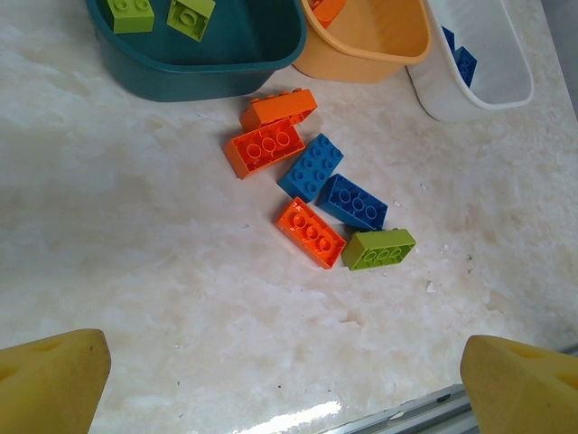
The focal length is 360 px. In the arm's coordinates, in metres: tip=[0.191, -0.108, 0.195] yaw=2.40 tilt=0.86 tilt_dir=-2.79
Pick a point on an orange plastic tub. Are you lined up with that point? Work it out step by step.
Orange plastic tub: pixel (376, 36)
Where the gripper would land if lowered straight down: (162, 331)
Error right in the image ≈ 0.212 m
Error up in the image ≈ 0.337 m
Image right, in the arm's axes = (cos(yaw), sin(yaw)) = (cos(2.40), sin(2.40)) = (-0.737, 0.675)
Image up, in the arm's axes = (-sin(yaw), cos(yaw)) = (-0.675, -0.737)
Move = error right × image right + error up × image up = 0.212 × (-0.737, 0.675) + 0.337 × (-0.675, -0.737) = (-0.384, -0.105) m
Target = tip + move = (0.191, -0.108) + (-0.384, -0.105) = (-0.193, -0.213) m
Distance to move = √((-0.384)² + (-0.105)²) = 0.398 m
Lined up (within 0.02 m)? 0.398 ≥ 0.02, so no
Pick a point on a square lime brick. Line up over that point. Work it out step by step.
Square lime brick: pixel (384, 248)
Where the gripper would land if lowered straight down: (162, 331)
Error right in the image ≈ 0.180 m
Error up in the image ≈ 0.071 m
Image right, in the arm's axes = (cos(yaw), sin(yaw)) = (cos(2.40), sin(2.40)) = (-0.737, 0.675)
Image up, in the arm's axes = (-sin(yaw), cos(yaw)) = (-0.675, -0.737)
Move = error right × image right + error up × image up = 0.180 × (-0.737, 0.675) + 0.071 × (-0.675, -0.737) = (-0.181, 0.069) m
Target = tip + move = (0.191, -0.108) + (-0.181, 0.069) = (0.010, -0.039) m
Distance to move = √((-0.181)² + 0.069²) = 0.194 m
Already lined up (within 0.02 m)? 0.194 ≥ 0.02, so no
